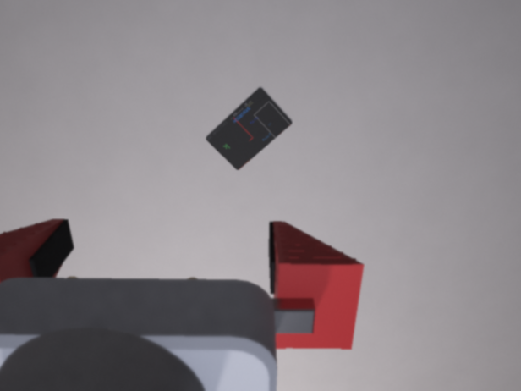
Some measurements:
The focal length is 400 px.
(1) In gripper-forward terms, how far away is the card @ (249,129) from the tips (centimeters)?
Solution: 29.4 centimeters.
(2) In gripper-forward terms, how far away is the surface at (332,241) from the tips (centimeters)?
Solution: 29.2 centimeters.
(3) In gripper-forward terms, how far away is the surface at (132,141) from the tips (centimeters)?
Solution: 29.8 centimeters.
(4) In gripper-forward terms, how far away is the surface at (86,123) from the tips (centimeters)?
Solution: 29.9 centimeters.
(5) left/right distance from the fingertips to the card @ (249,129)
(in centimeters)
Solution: 2.5 centimeters to the right or so.
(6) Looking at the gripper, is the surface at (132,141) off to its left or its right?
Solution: Looks like left.
